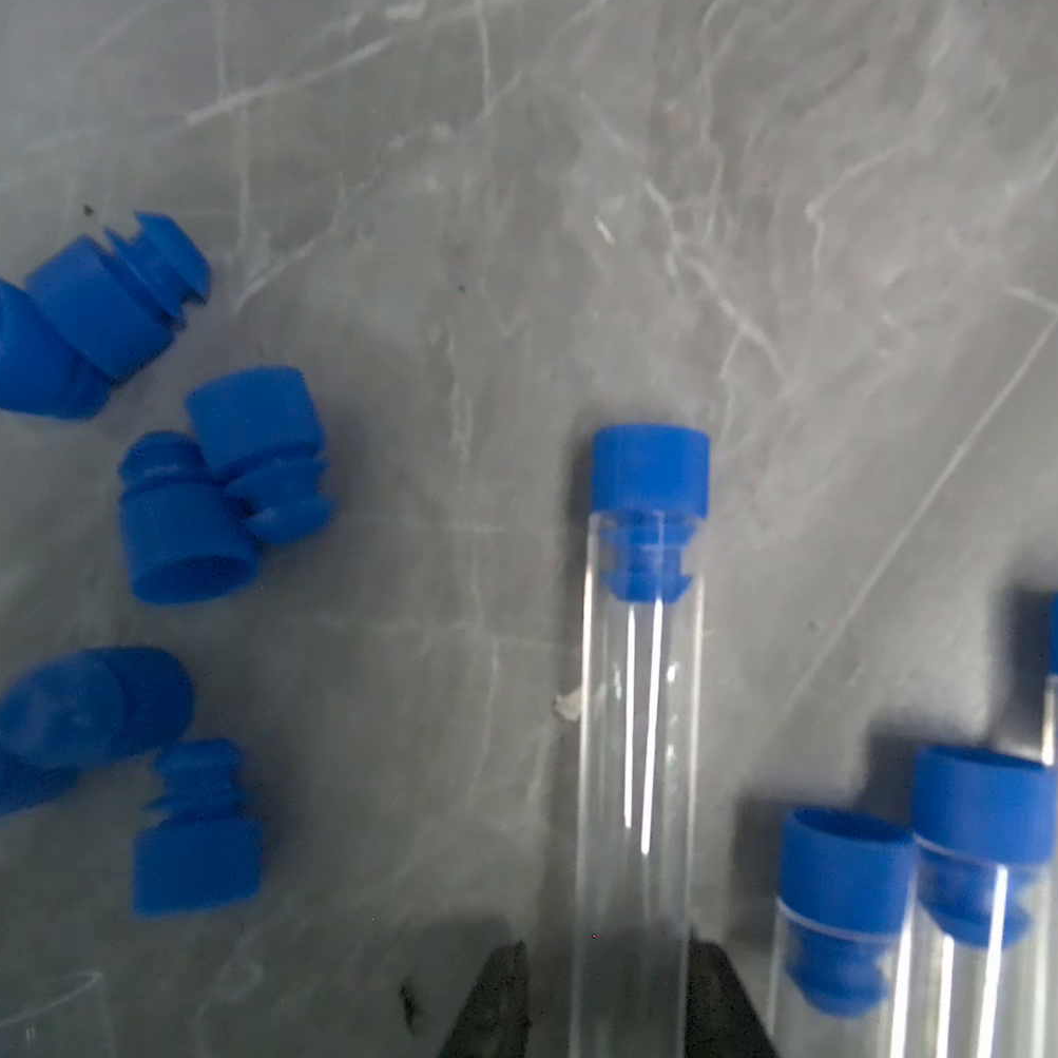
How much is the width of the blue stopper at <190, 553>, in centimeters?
about 1.5 centimeters
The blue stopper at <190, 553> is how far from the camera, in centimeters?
about 9.4 centimeters
